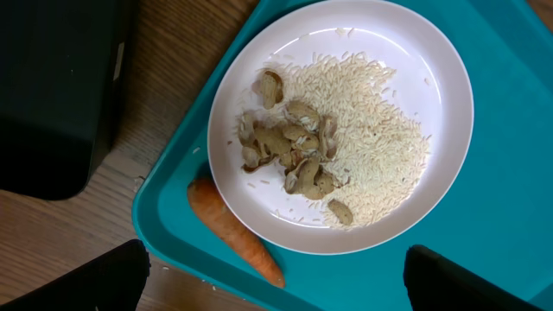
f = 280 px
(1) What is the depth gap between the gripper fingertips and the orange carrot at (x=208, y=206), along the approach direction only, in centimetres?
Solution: Still 9 cm.
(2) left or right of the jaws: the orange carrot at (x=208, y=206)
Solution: The orange carrot at (x=208, y=206)? left.
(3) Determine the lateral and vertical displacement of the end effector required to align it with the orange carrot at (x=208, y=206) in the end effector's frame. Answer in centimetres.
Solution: Move 5 cm left and 5 cm down.
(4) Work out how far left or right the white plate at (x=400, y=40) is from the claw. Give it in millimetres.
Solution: Estimate: 82 mm right.
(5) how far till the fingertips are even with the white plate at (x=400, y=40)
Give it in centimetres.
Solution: The white plate at (x=400, y=40): 13 cm.
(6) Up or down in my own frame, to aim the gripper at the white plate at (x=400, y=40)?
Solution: Move the gripper up.
